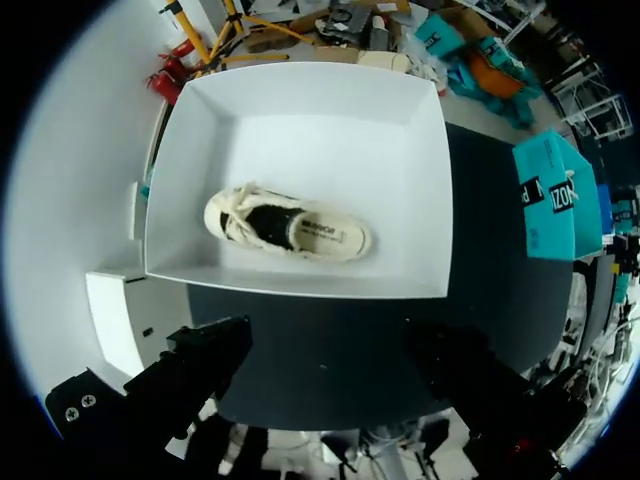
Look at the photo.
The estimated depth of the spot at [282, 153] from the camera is 339 mm.
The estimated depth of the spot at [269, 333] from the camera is 345 mm.
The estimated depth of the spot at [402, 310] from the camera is 348 mm.
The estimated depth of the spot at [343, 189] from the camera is 342 mm.
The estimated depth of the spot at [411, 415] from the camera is 352 mm.
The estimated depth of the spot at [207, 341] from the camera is 64 mm.
